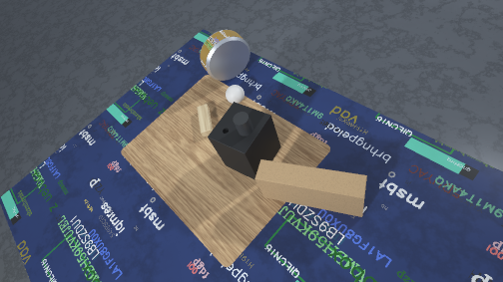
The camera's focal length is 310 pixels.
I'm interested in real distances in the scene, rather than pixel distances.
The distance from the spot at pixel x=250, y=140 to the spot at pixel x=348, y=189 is 0.13 meters.
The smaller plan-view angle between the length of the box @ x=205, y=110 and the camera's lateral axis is 78°.
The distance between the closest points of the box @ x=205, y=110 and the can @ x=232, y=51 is 0.05 meters.
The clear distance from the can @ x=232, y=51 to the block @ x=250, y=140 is 0.12 meters.
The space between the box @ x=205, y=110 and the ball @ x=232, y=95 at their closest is 0.04 meters.
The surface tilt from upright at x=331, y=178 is 90°.
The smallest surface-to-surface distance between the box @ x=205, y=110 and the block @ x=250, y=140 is 0.05 meters.
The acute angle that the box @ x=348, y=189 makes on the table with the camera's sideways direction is 17°.
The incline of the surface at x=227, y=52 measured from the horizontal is 90°.
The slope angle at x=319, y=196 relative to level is 90°.
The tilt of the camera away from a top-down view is 36°.
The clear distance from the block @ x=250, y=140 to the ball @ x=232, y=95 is 0.06 meters.
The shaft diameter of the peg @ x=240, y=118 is 0.02 meters.
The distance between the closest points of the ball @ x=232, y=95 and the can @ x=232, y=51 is 0.03 meters.
